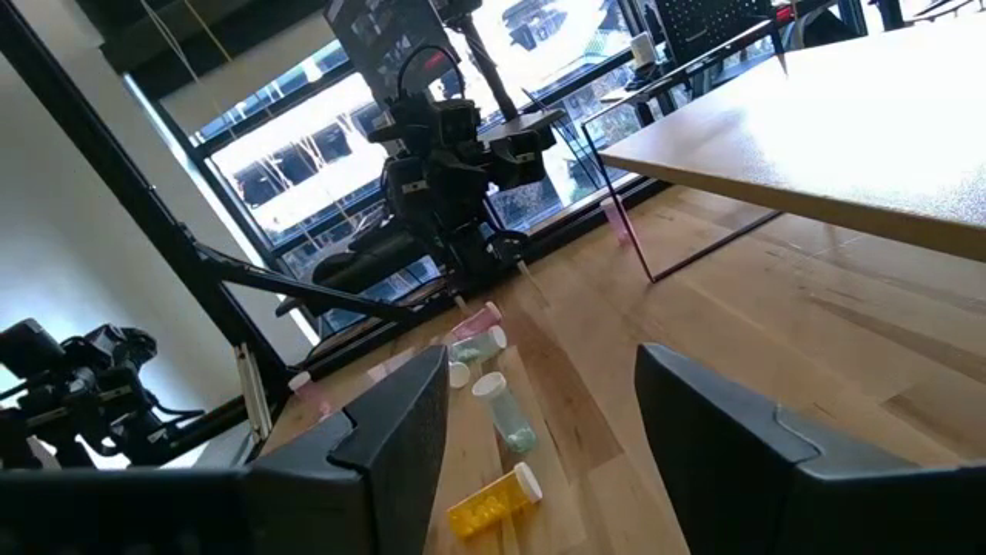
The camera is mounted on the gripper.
<question>Need to align with the white cap @ [490, 384]: what's my horizontal and vertical correction? Give it in cm. Don't use digits.</question>
<answer>two centimetres left, fifteen centimetres down</answer>
<question>How far ahead of the fingertips is the white cap @ [490, 384], measured along the gripper's pointing direction? Give it in cm. Don't use digits.</question>
<answer>twenty-three centimetres</answer>
